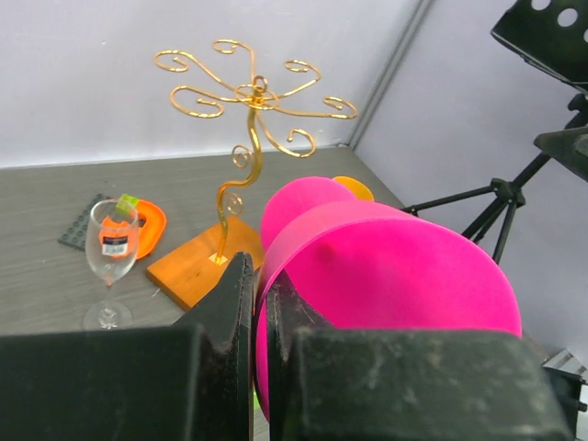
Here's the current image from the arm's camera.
Estimate the camera's range to the spot at pixel (215, 109). Answer in cm.
=> 86.6
How far apart are the spot at pixel (359, 239) and the spot at pixel (96, 179) in real space, point to point? Answer in cm.
=> 69.2
checking depth order, the spot at pixel (359, 239) or the spot at pixel (461, 106) nearer the camera?
=> spot at pixel (359, 239)
Which of these two is further from the camera: the spot at pixel (310, 280), the spot at pixel (389, 166)?
=> spot at pixel (389, 166)
Which lies at the greater depth: the spot at pixel (96, 179) or the spot at pixel (225, 165)?
=> spot at pixel (225, 165)
What's the straight distance from the spot at pixel (225, 165) over to the spot at pixel (461, 106)? Answer in cm.
=> 56.2
need distance the spot at pixel (389, 166) to the spot at pixel (310, 280)
Answer in cm.
=> 98.1
